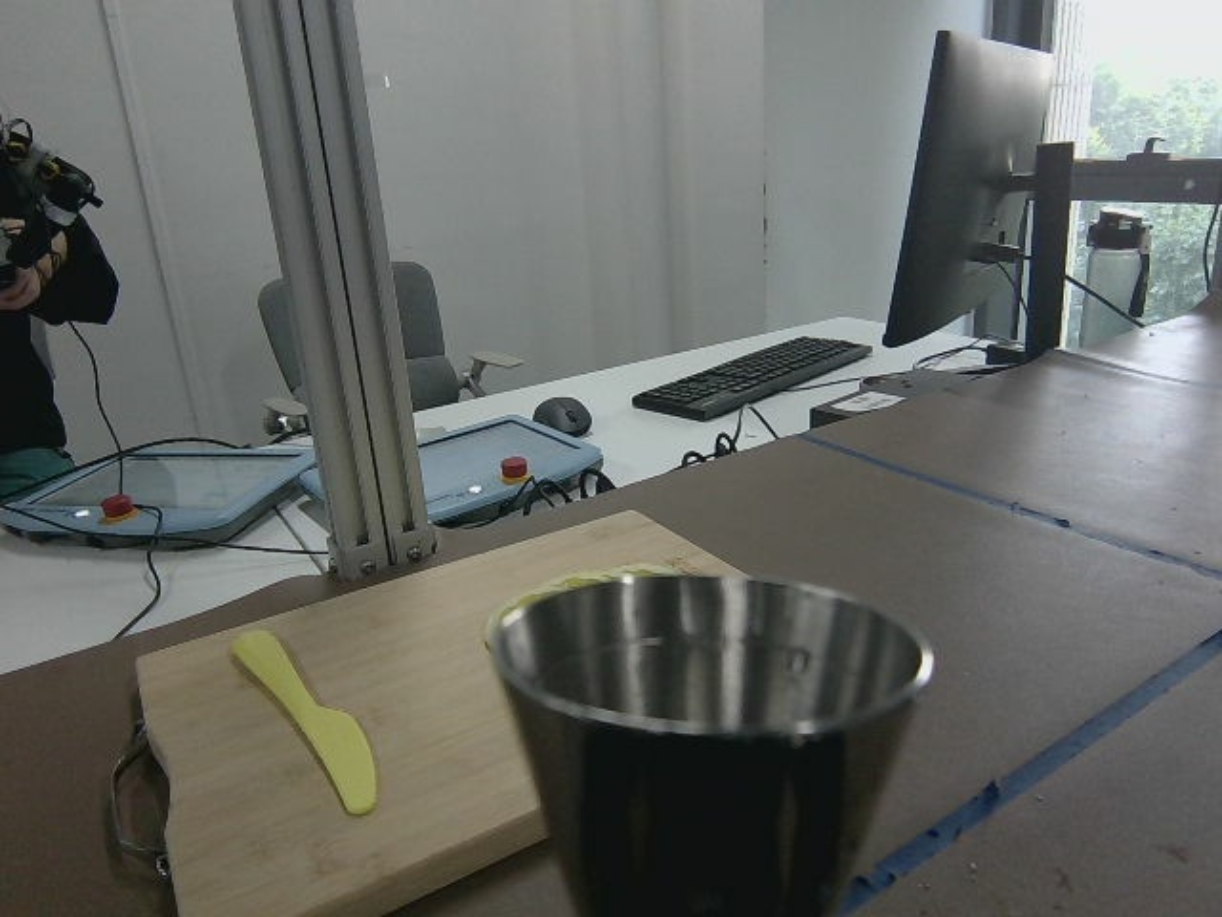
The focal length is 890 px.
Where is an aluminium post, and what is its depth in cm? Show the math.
Pixel: (335, 287)
Edges: (291, 290), (392, 275)
Size in pixels = sqrt((392 - 291)^2 + (290 - 275)^2) = 102 px
True size: about 6.2 cm
Depth = focal length * true size / size in pixels = 890 * 6.2 / 102 = 54.1 cm
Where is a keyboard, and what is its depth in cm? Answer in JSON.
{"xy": [743, 377], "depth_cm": 134.6}
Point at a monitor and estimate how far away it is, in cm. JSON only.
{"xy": [972, 184], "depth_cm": 101.5}
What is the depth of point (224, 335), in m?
2.310
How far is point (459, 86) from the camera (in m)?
2.514
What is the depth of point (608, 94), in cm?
266.3
